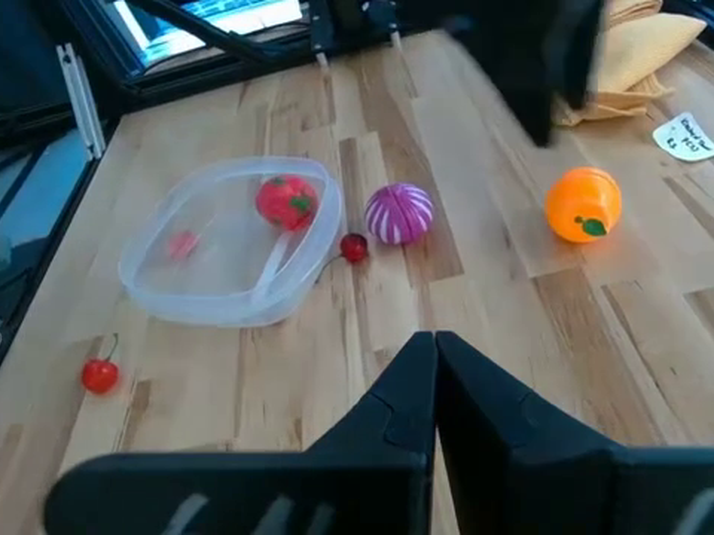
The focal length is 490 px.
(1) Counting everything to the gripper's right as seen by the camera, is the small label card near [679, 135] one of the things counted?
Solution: Yes.
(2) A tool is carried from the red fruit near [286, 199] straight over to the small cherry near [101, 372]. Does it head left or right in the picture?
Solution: Left.
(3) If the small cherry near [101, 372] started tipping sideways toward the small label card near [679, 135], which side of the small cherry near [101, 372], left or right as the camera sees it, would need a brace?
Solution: Right.
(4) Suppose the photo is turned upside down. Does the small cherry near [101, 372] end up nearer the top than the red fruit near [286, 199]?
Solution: Yes.
